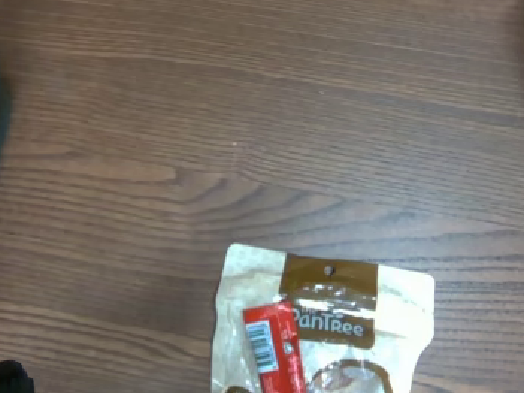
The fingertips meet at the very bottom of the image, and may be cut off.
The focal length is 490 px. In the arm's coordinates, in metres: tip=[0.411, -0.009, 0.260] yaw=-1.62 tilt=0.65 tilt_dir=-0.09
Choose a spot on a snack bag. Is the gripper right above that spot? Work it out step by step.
Snack bag: at (363, 304)
Where the gripper would land: (268, 337)
Error right in the picture ≈ 0.066 m
Error up in the picture ≈ 0.022 m
Picture right, in the arm's axes = (cos(yaw), sin(yaw)) = (cos(-1.62), sin(-1.62)) = (-0.049, -0.999)
Picture up, in the arm's axes = (-sin(yaw), cos(yaw)) = (0.999, -0.049)
Move = error right * picture right + error up * picture up = 0.066 * (-0.049, -0.999) + 0.022 * (0.999, -0.049) = (0.019, -0.067) m
Goal = tip + move = (0.411, -0.009) + (0.019, -0.067) = (0.430, -0.076) m
Length of the move = sqrt(0.019^2 + (-0.067)^2) = 0.070 m
Lined up (within 0.02 m)? 0.070 >= 0.02, so no
